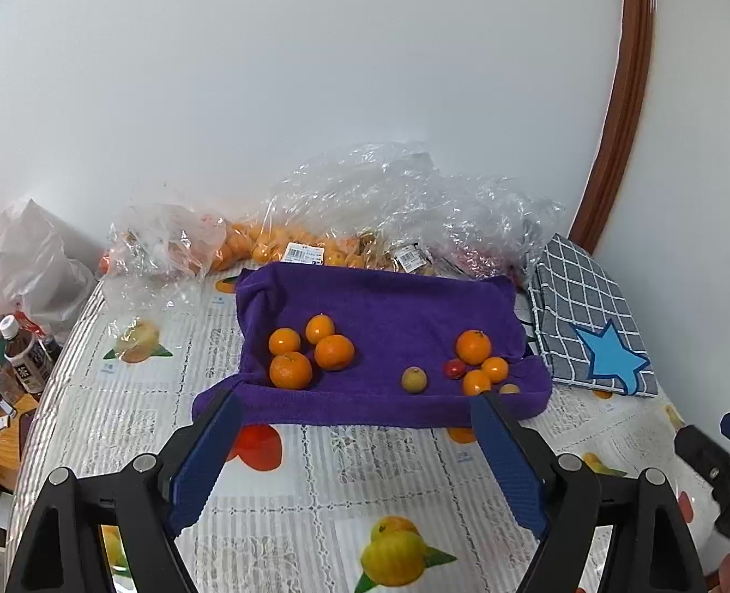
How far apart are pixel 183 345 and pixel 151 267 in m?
0.122

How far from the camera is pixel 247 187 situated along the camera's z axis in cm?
50.6

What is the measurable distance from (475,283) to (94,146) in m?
0.670

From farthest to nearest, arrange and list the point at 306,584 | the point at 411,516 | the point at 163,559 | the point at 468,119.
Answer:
1. the point at 468,119
2. the point at 411,516
3. the point at 306,584
4. the point at 163,559

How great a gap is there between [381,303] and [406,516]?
278 millimetres

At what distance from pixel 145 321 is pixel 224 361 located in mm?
124

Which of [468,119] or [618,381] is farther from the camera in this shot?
[468,119]

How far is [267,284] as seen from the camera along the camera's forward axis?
0.385 metres

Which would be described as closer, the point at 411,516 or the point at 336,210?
the point at 411,516

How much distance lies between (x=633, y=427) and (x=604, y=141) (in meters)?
0.606

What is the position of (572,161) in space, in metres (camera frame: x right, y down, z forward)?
(0.461, -0.300, 0.595)

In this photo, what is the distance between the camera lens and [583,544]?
42 mm

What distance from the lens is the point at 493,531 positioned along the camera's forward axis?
22.4 centimetres

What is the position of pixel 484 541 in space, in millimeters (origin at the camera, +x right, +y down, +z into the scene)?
(104, 208, 217)

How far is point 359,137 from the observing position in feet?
1.648

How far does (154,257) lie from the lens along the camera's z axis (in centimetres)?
37.2

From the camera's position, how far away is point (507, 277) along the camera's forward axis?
0.478 metres

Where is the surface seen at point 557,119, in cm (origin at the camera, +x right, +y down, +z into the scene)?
(39.6, -36.4, 53.2)

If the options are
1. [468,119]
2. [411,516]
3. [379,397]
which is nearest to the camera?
[411,516]

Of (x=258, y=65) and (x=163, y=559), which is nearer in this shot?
(x=163, y=559)

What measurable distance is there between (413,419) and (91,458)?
314mm

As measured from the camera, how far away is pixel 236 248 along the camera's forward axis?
1.572ft

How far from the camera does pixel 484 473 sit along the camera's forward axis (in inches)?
10.81
